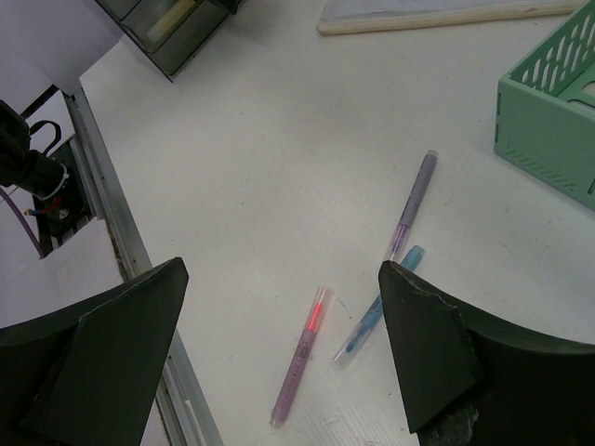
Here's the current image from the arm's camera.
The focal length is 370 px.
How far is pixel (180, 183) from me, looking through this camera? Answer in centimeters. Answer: Maybe 48 centimeters.
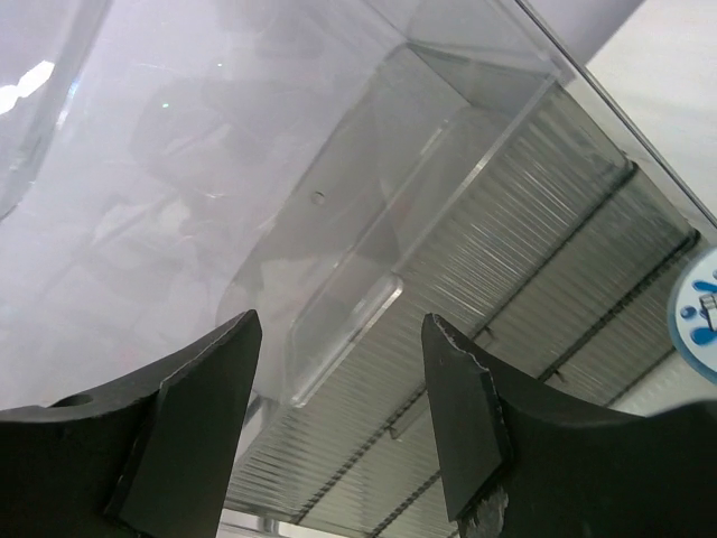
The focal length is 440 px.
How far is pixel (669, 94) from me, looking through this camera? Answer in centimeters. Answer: Maybe 30 centimeters.
